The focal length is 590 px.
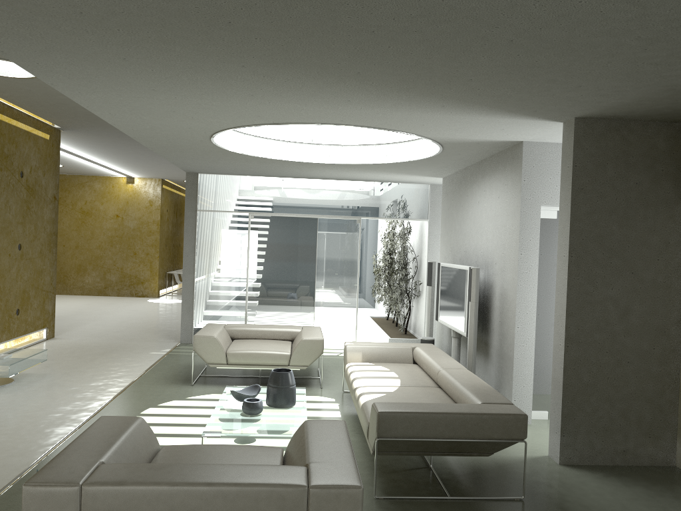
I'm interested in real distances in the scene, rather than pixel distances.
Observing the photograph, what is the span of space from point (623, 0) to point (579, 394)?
3118mm

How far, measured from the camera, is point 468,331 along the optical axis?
5.96 meters

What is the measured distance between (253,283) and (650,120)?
6289mm

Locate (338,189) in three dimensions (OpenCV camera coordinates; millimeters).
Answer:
(-37, -1051, 9465)

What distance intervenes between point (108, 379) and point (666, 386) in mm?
5664

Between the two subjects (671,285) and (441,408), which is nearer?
(441,408)

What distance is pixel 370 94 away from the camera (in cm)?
410

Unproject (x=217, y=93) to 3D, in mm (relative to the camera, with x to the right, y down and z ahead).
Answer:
(-883, -1165, 4243)

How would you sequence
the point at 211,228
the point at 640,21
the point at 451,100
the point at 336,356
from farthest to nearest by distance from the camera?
1. the point at 211,228
2. the point at 336,356
3. the point at 451,100
4. the point at 640,21

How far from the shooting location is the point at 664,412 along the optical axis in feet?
15.3

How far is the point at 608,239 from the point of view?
15.1 feet

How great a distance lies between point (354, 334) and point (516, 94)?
6.07 m

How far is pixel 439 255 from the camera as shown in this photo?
8721 millimetres

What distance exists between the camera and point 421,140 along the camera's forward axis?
6883 millimetres

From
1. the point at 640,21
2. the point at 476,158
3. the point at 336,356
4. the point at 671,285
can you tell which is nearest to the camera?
the point at 640,21

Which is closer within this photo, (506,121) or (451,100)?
(451,100)

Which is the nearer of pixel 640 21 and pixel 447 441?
pixel 640 21

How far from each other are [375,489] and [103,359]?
5.26 metres

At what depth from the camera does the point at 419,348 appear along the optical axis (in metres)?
6.28

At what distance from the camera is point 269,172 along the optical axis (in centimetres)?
890

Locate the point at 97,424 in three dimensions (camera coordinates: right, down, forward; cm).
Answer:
(-138, 96, 334)

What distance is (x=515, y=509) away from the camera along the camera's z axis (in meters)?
3.77

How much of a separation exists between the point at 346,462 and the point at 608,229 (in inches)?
115
